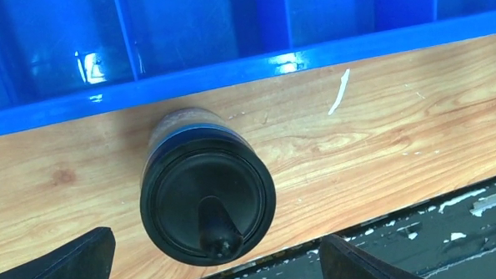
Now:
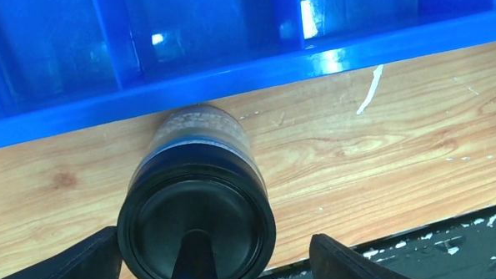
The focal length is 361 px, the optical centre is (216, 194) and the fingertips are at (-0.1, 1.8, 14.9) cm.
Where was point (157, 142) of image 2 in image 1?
[157, 137]
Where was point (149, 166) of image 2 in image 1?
[164, 147]
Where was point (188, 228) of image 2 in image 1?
[203, 196]
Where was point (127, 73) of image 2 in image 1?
[138, 68]
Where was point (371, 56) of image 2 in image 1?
[345, 54]
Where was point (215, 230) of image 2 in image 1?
[226, 196]
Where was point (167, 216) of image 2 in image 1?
[182, 188]
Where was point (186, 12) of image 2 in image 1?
[182, 23]
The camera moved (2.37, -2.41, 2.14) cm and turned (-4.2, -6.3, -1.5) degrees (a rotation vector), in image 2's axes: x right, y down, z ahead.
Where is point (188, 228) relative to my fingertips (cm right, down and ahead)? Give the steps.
In image 1: (203, 196)
Lens distortion: small
With the camera's turn undone = (203, 196) rotated by (4.2, 6.3, 1.5) degrees = (243, 170)
Shift in y = 170 - 228 = -58 px
Pixels from centre = 170 - 194 = -24 px
Depth = (focal length × move down - pixels from centre × move ahead) / shift = (361 × (-2.41) - (-24) × 2.14) / (-58) = (-870.01 - (-51.36)) / (-58) = -818.65 / (-58) = 14.1 cm
Right of the camera = (x - centre x) × depth / focal length = (188 - 216) × 14.1 / 361 = -1.1 cm
Down from the camera = (y - centre y) × depth / focal length = (228 - 194) × 14.1 / 361 = 1.3 cm
Offset = (right, down, depth) - fingertips = (-1.1, 1.3, 14.1) - (-0.1, 1.8, 14.9) = (-1.0, -0.5, -0.8) cm
Between the fingers? yes
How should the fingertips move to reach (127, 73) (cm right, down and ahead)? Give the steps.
In image 1: (138, 68)
Lens distortion: small
With the camera's turn undone = (138, 68) rotated by (4.2, 6.3, 1.5) degrees = (181, 38)
Shift in x = 181 - 127 = 54 px
Pixels from centre = 181 - 216 = -35 px
Depth = (focal length × move right - pixels from centre × move ahead) / shift = (361 × 2.37 - (-35) × 2.14) / 54 = (855.57 - (-74.9)) / 54 = 930.47 / 54 = 17.2 cm
Right of the camera = (x - centre x) × depth / focal length = (127 - 216) × 17.2 / 361 = -4.2 cm
Down from the camera = (y - centre y) × depth / focal length = (73 - 194) × 17.2 / 361 = -5.8 cm
Offset = (right, down, depth) - fingertips = (-4.2, -5.8, 17.2) - (-0.1, 1.8, 14.9) = (-4.1, -7.6, 2.3) cm
Between the fingers? no
